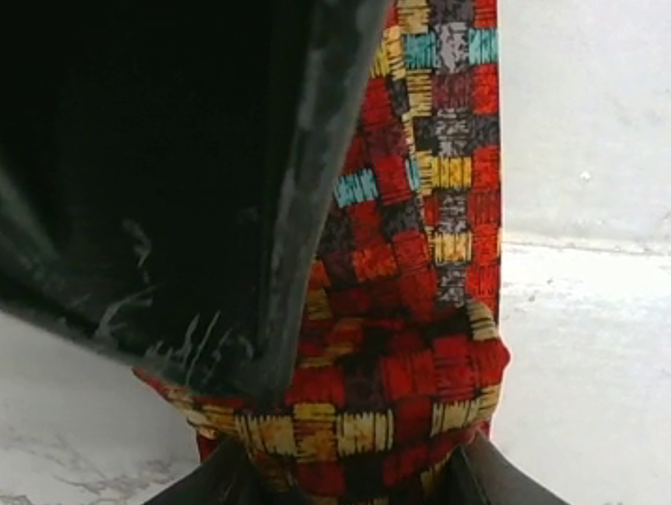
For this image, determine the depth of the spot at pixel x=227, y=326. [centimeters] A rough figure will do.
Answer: 8 cm
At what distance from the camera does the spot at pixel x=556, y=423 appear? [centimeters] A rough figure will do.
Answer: 16 cm
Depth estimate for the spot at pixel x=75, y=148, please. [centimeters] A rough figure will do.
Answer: 6 cm
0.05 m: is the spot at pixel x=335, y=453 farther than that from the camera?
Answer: yes
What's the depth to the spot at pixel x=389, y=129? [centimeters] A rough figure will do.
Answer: 13 cm
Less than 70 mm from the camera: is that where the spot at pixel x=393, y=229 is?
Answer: no
